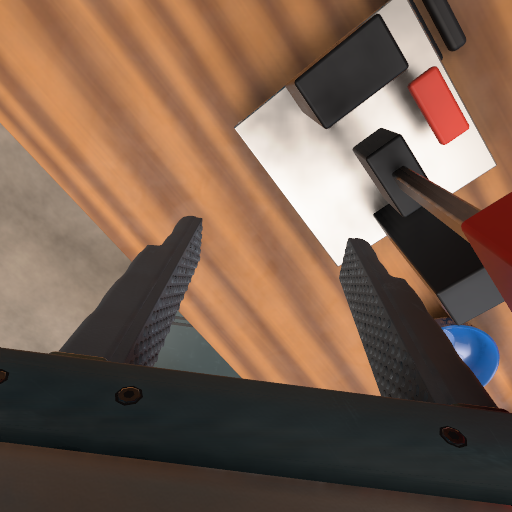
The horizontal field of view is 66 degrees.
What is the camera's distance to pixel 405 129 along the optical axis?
1.199 ft

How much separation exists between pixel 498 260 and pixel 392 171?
172 millimetres

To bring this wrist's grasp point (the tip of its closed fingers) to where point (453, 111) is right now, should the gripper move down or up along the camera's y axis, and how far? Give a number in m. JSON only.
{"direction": "up", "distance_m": 0.114}

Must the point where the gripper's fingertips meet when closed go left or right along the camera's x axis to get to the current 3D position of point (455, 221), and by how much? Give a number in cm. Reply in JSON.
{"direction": "right", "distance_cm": 7.5}

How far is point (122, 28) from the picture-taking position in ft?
1.271

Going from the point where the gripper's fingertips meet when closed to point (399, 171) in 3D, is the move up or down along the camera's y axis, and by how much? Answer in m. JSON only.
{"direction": "up", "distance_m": 0.049}

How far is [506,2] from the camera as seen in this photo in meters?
0.366

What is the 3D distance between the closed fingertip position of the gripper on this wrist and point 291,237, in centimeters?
25.9

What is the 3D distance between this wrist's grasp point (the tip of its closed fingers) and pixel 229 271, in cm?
28.0

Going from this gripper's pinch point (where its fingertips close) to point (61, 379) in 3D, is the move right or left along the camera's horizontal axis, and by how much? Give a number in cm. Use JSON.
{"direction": "left", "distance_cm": 4.4}

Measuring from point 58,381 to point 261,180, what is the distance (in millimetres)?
386

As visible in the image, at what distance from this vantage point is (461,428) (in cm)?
7.3

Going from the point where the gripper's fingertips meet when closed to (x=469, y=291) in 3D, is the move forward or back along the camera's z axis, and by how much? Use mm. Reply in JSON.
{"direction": "forward", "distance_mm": 31}

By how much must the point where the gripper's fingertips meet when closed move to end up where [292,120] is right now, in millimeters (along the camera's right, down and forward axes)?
(25, -122, 158)

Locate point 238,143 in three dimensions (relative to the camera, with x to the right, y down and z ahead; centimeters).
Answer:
(-1.9, -12.1, 42.5)

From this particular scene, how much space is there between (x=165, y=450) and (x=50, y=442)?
0.018 m

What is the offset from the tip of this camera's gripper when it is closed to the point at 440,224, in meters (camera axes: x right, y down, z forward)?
(0.132, -0.020, 0.091)

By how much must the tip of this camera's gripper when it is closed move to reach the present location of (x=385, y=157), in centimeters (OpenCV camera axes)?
(7.3, -5.9, 4.2)

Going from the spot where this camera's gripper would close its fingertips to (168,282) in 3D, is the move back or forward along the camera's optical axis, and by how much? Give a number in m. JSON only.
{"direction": "back", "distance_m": 0.072}

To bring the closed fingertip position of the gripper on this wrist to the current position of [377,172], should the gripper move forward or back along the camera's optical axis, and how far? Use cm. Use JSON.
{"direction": "forward", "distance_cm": 4.6}
